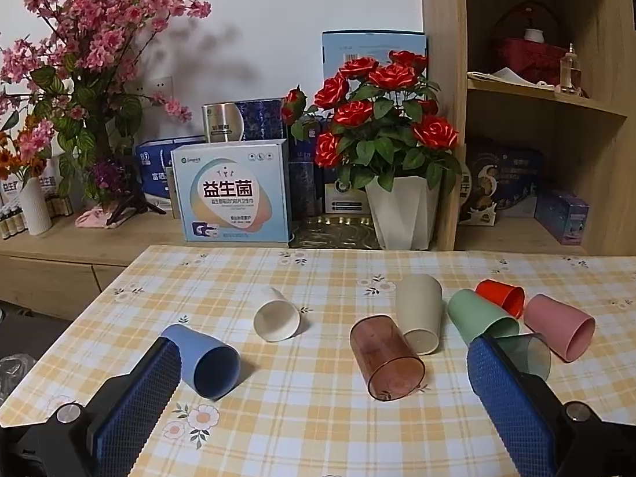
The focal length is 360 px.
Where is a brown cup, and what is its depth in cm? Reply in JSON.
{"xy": [390, 367], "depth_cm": 36.4}
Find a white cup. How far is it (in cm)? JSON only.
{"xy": [277, 320], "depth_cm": 50.6}
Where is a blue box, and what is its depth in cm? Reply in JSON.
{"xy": [560, 212], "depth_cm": 78.7}
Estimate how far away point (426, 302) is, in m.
0.470
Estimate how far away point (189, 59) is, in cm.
96.3
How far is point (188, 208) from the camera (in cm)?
83.9
